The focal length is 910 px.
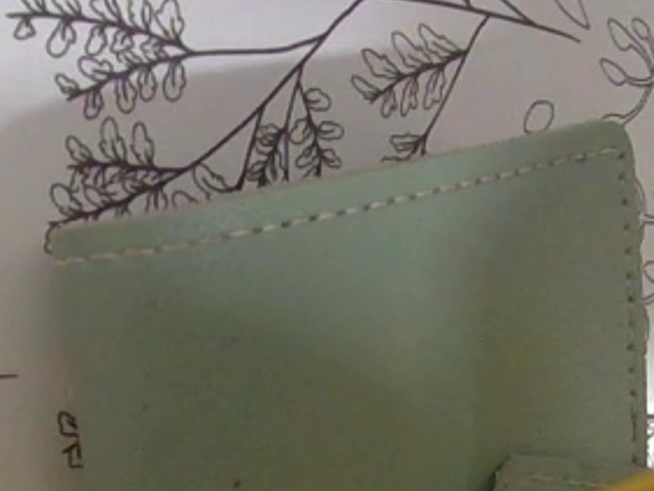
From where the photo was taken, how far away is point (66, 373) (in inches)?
3.48

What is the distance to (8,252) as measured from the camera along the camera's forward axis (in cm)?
8.5

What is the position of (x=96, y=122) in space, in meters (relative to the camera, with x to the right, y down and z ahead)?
(-0.023, -0.012, 0.091)

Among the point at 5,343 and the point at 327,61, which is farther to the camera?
the point at 327,61

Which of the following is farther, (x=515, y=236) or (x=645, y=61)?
(x=645, y=61)

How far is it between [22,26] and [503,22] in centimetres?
6.6

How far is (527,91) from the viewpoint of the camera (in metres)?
0.13

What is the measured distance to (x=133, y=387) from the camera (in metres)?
0.08

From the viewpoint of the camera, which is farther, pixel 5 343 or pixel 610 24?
pixel 610 24

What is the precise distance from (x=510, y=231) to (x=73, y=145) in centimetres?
4.6

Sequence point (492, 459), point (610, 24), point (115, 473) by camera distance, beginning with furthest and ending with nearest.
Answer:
1. point (610, 24)
2. point (492, 459)
3. point (115, 473)

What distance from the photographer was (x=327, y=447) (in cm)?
8.6

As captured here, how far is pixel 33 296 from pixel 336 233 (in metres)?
0.03

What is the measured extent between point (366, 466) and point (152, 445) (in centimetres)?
2.3

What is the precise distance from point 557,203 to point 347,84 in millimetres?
28

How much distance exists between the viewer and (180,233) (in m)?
0.08

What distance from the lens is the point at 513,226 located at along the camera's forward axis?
100 millimetres

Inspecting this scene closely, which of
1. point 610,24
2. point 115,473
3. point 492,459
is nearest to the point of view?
point 115,473

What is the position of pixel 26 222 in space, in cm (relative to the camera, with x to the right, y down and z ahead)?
(-2.9, -0.2, 8.6)

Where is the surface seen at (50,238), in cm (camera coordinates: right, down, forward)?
(-2.7, -0.1, 8.7)

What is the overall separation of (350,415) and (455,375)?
0.045 feet

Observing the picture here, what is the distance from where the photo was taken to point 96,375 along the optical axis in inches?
3.04

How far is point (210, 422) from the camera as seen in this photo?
7.9 cm
